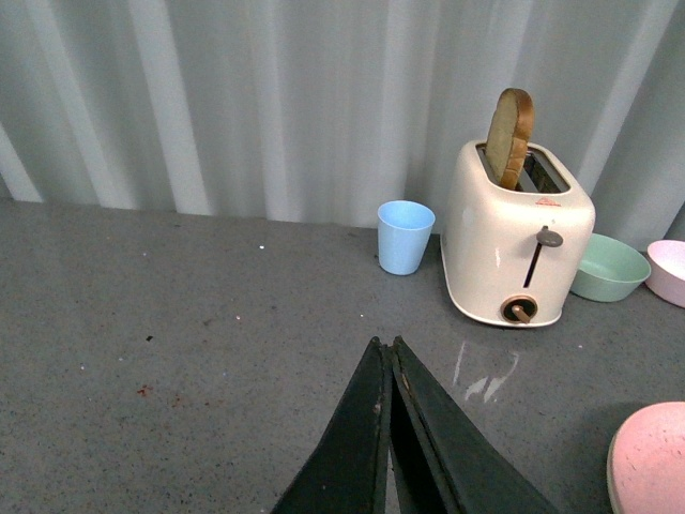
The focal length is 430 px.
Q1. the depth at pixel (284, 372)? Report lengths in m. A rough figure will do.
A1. 0.45 meters

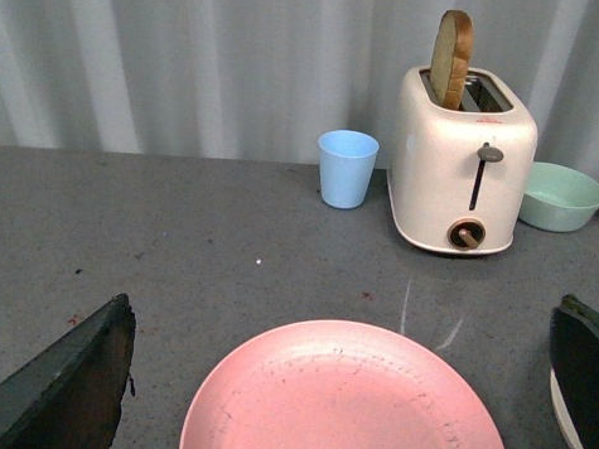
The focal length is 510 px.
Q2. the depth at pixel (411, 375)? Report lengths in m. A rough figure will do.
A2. 0.43 meters

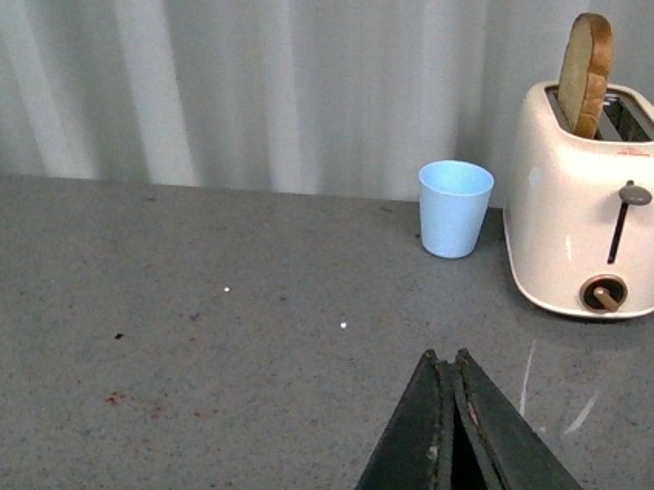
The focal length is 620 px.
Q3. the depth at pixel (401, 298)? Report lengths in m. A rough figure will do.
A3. 0.59 meters

